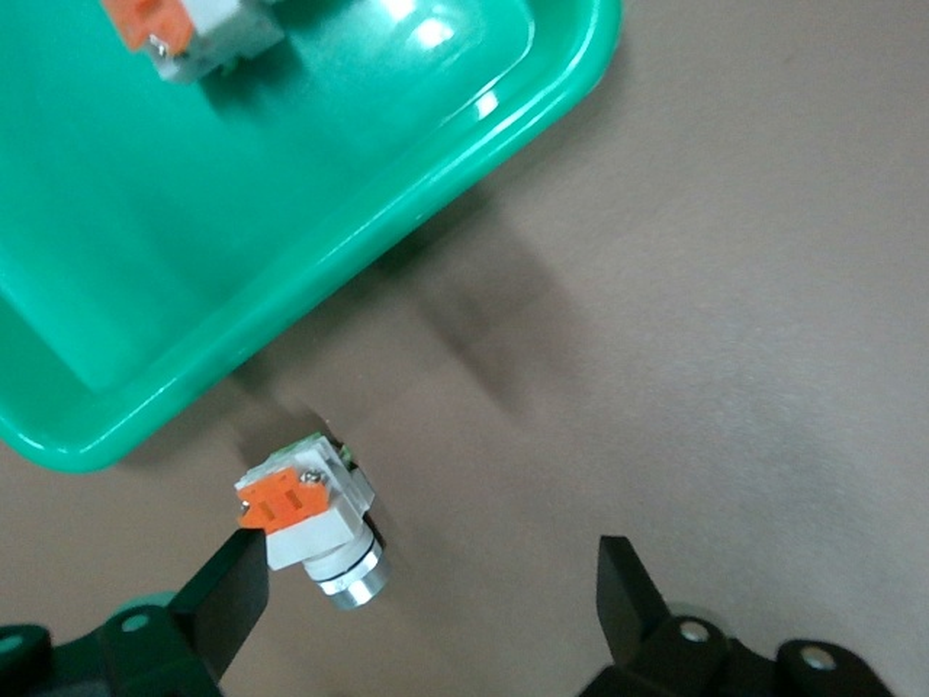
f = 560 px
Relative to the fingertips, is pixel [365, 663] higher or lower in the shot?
In the shot, pixel [365, 663] appears lower than the fingertips.
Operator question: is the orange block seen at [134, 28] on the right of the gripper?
No.
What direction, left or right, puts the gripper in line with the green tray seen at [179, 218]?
Going by the photo, left.
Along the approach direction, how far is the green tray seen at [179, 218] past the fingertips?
4.1 centimetres along the approach axis.
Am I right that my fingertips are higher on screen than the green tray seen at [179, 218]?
No.
